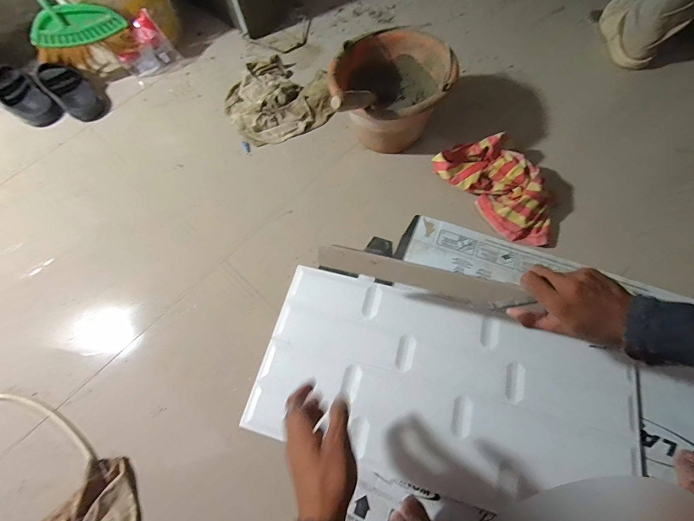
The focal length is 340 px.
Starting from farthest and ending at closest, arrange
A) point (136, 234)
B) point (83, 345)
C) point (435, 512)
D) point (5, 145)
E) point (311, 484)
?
1. point (5, 145)
2. point (136, 234)
3. point (83, 345)
4. point (435, 512)
5. point (311, 484)

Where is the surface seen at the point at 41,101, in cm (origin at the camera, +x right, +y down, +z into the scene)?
(-81.6, -42.5, 89.3)

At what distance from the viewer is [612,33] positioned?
84.3 cm

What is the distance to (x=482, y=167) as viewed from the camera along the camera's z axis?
68.5 cm

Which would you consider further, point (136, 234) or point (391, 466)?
point (136, 234)

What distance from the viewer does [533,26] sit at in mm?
940

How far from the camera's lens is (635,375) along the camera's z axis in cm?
53.8

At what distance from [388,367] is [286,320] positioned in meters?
0.20

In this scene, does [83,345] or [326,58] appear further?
[326,58]

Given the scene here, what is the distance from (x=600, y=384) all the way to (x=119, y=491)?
30.77 inches

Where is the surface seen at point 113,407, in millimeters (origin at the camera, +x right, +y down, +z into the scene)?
(-411, 258, 591)

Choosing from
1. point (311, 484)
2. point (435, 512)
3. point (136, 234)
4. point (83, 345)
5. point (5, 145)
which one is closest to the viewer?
point (311, 484)

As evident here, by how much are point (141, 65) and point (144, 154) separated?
306 millimetres

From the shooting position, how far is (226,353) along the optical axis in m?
0.61

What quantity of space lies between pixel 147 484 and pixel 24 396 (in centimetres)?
29.1

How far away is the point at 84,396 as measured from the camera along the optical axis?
606 millimetres

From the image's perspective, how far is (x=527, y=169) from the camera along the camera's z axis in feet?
2.16

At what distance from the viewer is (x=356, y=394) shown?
0.55 m

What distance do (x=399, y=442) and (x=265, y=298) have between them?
1.118ft

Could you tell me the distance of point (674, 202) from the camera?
2.165ft

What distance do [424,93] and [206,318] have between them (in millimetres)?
667

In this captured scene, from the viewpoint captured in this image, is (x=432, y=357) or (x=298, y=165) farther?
(x=298, y=165)

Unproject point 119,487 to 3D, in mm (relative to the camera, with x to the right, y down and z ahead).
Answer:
(-357, 357, 527)
